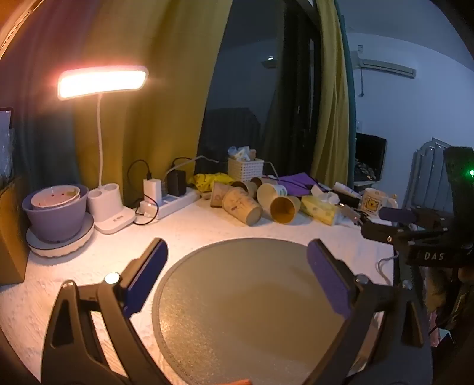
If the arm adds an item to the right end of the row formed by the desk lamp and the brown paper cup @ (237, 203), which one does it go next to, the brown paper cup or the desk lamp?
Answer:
The brown paper cup.
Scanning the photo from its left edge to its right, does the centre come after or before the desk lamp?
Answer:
After.
